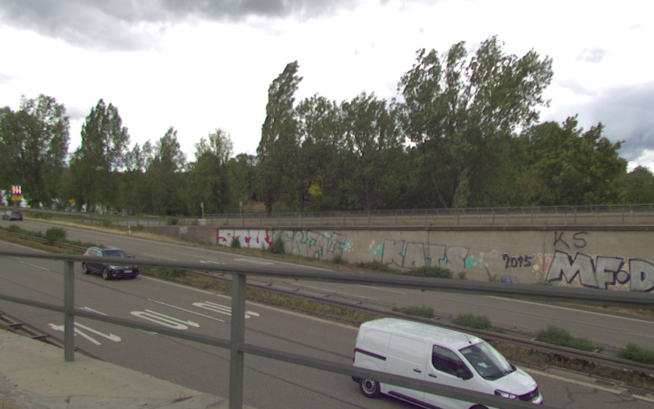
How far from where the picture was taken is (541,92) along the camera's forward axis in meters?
52.7

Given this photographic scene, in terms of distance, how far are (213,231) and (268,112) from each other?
13769 mm

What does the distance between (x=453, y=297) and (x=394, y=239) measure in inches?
379

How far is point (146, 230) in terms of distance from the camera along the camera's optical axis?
64.0 meters

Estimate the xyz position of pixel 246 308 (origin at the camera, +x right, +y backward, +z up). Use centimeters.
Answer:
(-373, -2591, -469)

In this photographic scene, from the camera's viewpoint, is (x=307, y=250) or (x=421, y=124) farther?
(x=421, y=124)

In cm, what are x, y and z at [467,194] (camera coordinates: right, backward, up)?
(1220, -4856, 85)

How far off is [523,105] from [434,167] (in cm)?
1196

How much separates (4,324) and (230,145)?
191 feet

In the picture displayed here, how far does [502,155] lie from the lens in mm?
49740

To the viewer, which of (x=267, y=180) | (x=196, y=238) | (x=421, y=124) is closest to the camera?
(x=421, y=124)

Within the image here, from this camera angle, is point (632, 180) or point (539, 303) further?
point (632, 180)

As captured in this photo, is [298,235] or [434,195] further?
[434,195]

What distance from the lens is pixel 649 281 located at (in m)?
29.6

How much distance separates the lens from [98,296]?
27.5 metres

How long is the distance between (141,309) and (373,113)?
35127mm

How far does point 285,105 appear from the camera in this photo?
59262mm

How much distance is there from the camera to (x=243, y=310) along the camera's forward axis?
25.5 metres

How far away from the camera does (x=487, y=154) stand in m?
52.0

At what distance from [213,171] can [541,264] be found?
5426 centimetres

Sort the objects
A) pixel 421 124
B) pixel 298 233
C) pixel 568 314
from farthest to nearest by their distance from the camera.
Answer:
pixel 421 124 > pixel 298 233 > pixel 568 314

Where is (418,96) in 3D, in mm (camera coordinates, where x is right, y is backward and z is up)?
(8531, -52554, 9814)

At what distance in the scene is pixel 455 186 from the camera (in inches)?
2184
